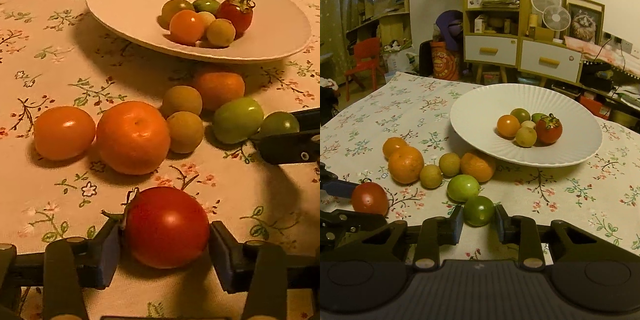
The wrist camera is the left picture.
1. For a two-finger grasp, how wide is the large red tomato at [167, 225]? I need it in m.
Around 0.032 metres
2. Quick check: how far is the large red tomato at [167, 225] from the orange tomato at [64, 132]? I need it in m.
Around 0.073 metres
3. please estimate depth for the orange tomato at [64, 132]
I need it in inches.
Around 6.2 inches
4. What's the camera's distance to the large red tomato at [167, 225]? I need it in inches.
Around 4.6 inches
